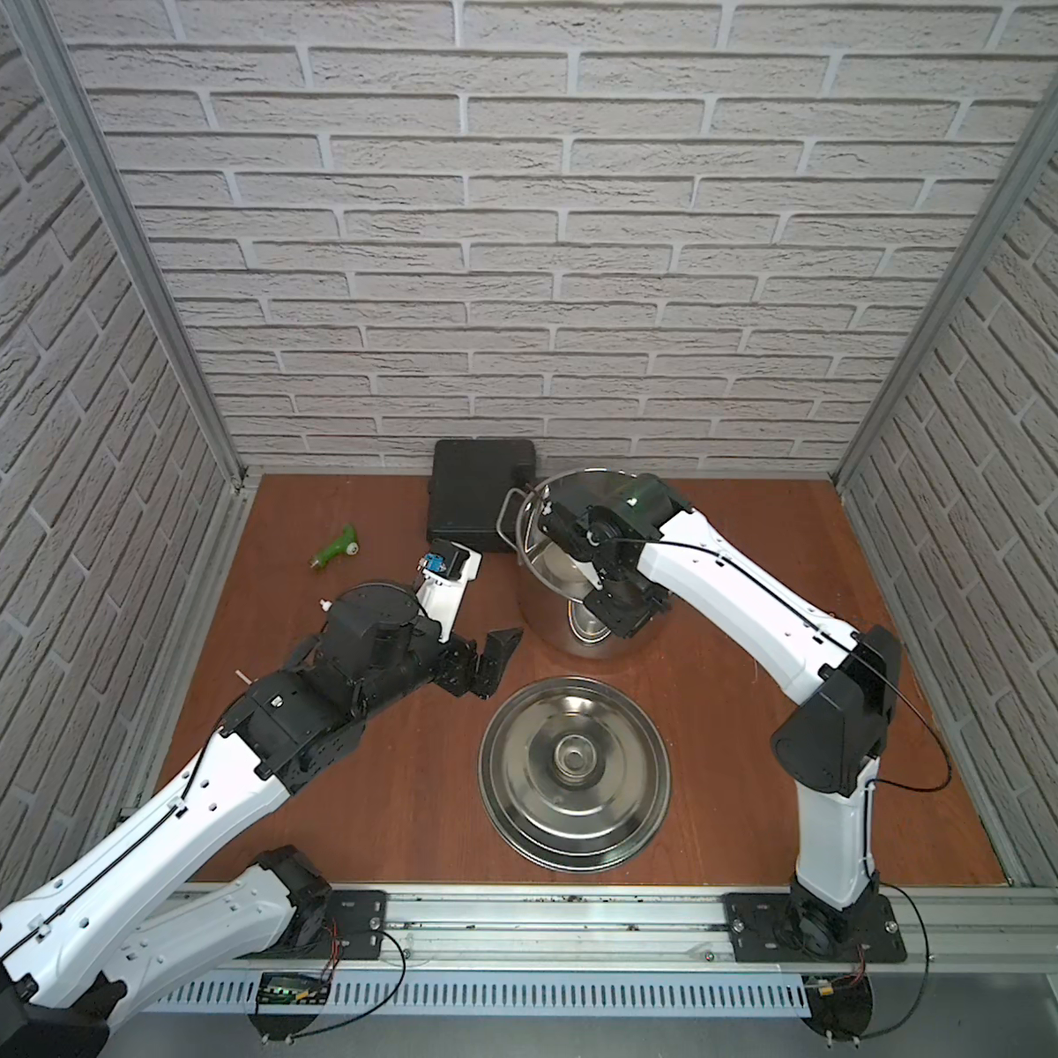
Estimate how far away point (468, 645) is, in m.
0.599
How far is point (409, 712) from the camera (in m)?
0.928
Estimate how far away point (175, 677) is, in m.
0.985
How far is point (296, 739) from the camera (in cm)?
47.8
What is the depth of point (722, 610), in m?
0.545
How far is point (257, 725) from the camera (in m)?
0.488
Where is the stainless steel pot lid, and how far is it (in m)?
(576, 771), 0.858 m
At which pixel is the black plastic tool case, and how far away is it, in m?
(470, 478), 1.160 m
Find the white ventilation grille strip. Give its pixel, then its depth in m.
(204, 994), 0.716 m
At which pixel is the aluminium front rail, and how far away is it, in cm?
(470, 931), 76.6 cm
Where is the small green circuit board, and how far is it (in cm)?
(270, 987), 73.7 cm
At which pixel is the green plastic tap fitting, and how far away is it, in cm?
(346, 542), 109.3 cm
